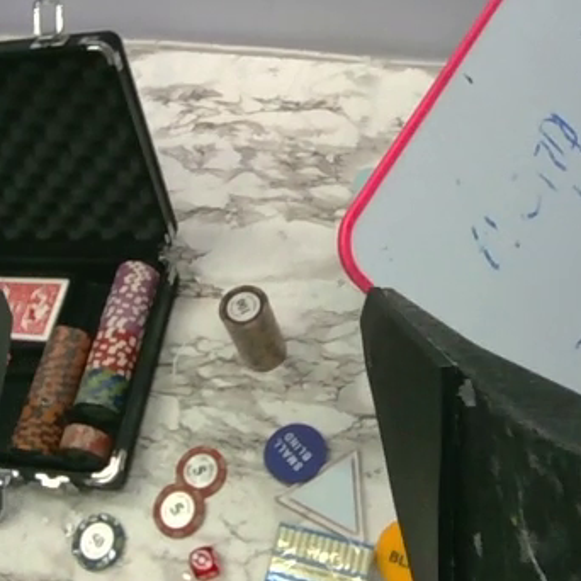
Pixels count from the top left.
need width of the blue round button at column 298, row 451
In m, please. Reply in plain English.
To fit around the blue round button at column 298, row 451, the fingers should spread 0.05 meters.
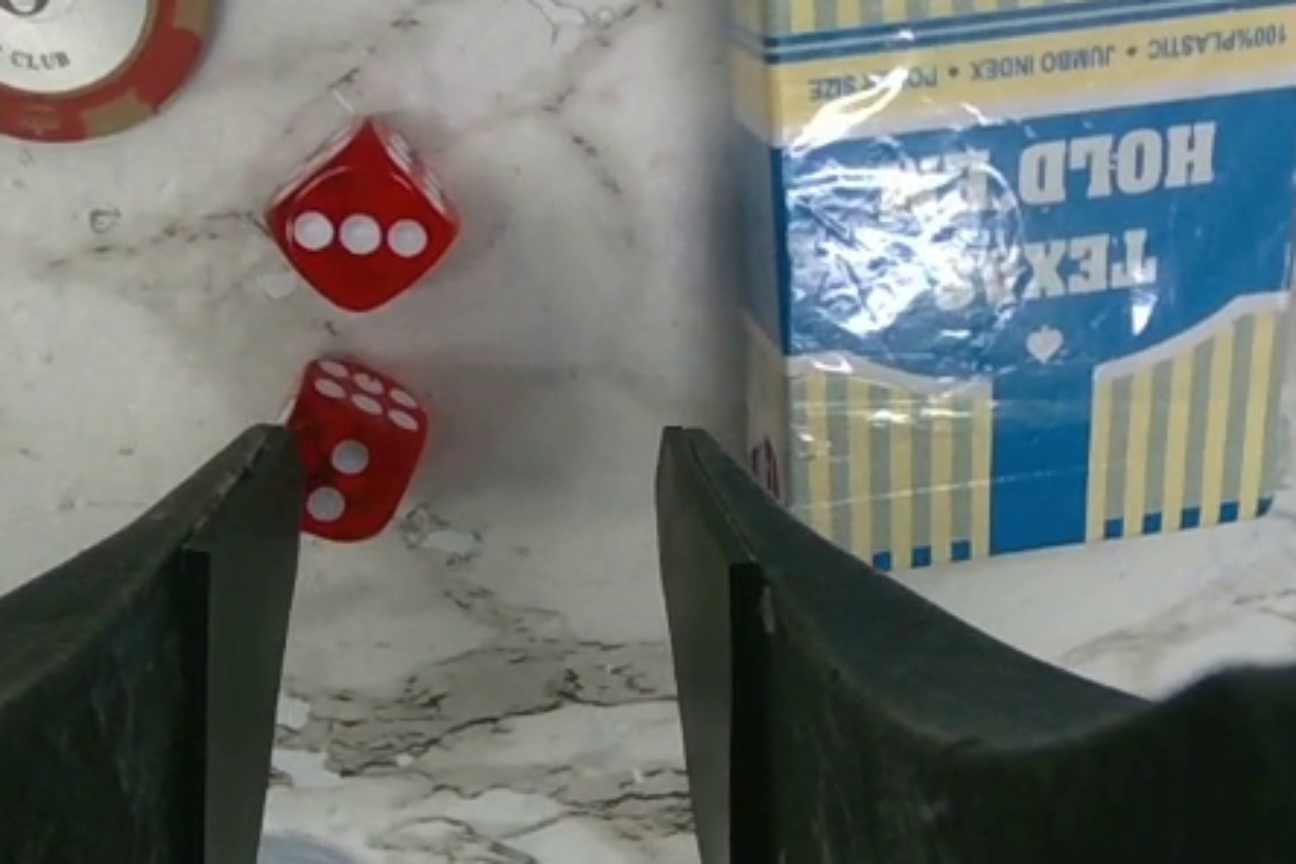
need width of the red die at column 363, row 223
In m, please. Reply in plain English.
To fit around the red die at column 363, row 223, the fingers should spread 0.02 meters.
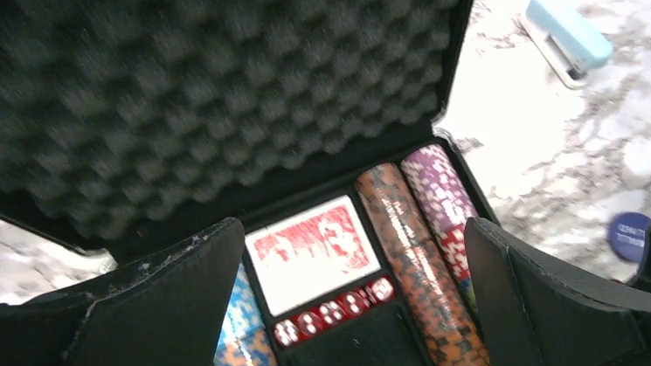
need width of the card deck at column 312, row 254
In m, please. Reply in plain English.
To fit around the card deck at column 312, row 254, the fingers should spread 0.09 meters.
